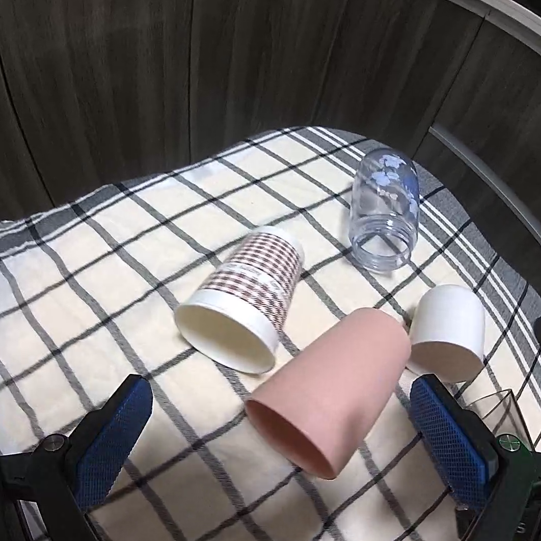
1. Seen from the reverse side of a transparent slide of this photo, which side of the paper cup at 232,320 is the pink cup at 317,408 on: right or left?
Left
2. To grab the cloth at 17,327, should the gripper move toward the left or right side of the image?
Left
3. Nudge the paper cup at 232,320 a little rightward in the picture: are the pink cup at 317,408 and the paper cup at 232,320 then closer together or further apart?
Closer together
